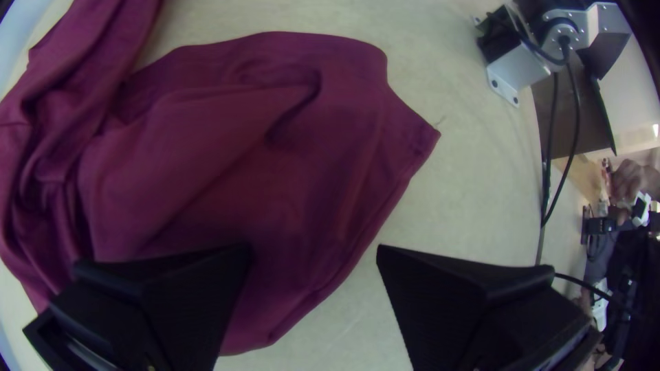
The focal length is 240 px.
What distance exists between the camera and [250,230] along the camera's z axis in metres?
0.114

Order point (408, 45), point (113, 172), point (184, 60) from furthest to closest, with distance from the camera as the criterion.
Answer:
point (408, 45) → point (184, 60) → point (113, 172)

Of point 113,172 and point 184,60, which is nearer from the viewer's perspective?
point 113,172

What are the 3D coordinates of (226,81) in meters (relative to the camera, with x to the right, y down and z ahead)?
(-0.050, -0.062, 0.119)

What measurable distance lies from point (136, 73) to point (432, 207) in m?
0.221

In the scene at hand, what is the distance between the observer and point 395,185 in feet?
0.446

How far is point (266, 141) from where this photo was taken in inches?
4.70

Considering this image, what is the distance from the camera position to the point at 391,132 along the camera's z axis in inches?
5.43

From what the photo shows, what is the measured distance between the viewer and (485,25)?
157 millimetres

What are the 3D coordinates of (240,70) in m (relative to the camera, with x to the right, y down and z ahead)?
(-0.043, -0.070, 0.122)

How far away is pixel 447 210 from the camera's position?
0.145m

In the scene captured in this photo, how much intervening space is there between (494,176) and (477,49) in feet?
0.444

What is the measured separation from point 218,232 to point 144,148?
0.060 m

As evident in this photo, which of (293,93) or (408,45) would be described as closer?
(293,93)

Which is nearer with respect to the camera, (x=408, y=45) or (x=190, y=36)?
(x=190, y=36)

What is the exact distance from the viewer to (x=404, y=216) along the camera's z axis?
13.9cm

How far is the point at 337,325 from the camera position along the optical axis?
12.8cm

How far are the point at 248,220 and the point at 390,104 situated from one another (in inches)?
4.36

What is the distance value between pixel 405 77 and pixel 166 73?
163 millimetres

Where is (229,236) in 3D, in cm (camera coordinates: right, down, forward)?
(-4.2, 2.3, 11.2)

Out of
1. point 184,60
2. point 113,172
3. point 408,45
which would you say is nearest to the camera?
point 113,172

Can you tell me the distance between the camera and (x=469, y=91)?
158 millimetres

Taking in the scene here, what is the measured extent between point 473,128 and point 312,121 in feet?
0.439
